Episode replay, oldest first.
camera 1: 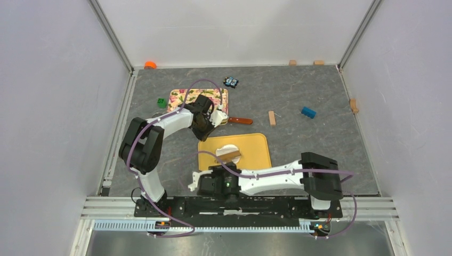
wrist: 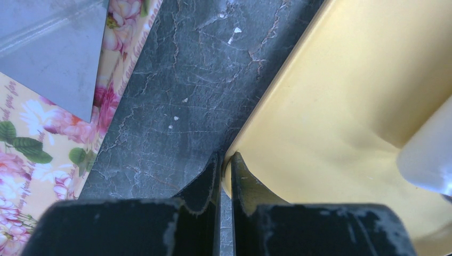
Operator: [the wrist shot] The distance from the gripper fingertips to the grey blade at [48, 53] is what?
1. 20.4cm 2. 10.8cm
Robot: 2. 10.8cm
